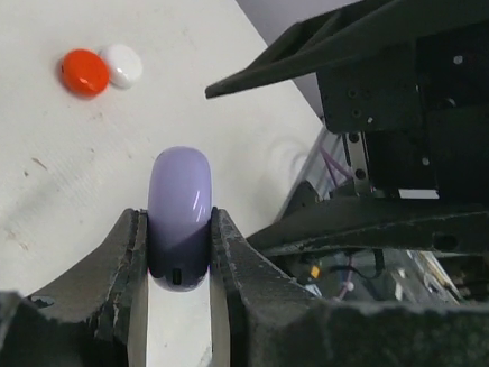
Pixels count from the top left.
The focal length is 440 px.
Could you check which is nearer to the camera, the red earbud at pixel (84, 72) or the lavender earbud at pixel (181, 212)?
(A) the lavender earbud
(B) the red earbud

A

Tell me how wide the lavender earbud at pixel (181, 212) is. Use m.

0.019 metres

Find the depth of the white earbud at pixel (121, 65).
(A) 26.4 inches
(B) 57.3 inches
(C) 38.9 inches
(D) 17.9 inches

D

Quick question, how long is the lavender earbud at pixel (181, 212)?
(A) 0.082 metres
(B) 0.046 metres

B

